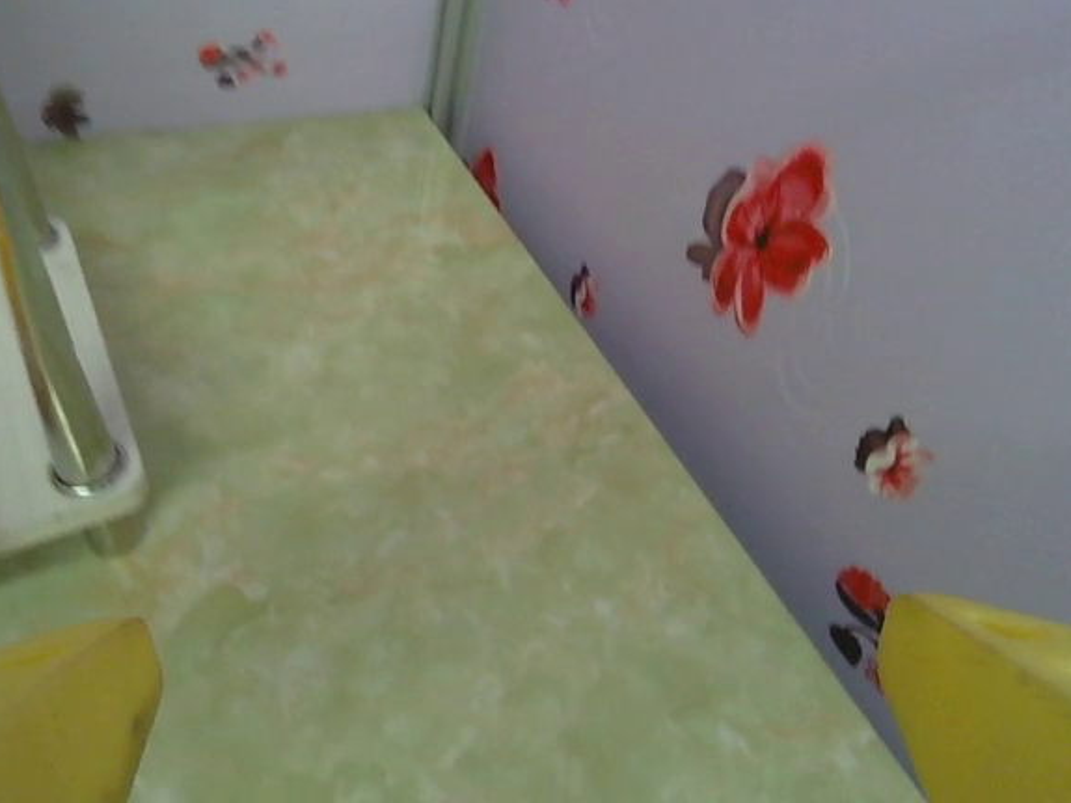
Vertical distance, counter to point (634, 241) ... 0.060 meters
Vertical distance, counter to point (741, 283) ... 0.103 meters
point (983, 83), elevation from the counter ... 0.260 meters
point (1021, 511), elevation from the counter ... 0.129 meters
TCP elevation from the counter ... 0.272 meters
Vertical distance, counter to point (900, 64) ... 0.248 meters
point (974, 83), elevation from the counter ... 0.258 meters
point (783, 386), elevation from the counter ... 0.075 meters
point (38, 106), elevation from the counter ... 0.027 meters
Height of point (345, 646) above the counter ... 0.000 meters
